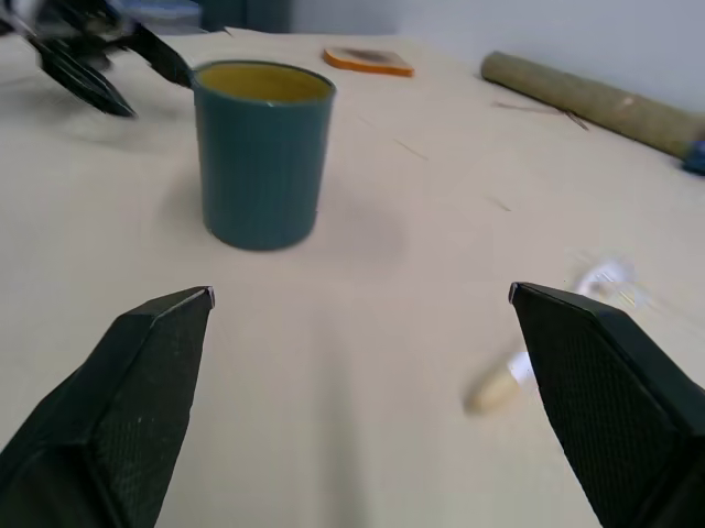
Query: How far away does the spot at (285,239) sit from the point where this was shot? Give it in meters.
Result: around 0.277 m
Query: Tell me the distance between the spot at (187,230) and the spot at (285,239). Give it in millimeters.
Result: around 68 mm
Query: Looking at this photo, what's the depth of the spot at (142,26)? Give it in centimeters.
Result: around 34.4 cm
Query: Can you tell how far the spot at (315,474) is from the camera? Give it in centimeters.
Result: around 17.1 cm
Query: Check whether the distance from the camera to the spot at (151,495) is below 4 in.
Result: yes
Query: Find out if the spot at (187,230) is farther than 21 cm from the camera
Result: yes
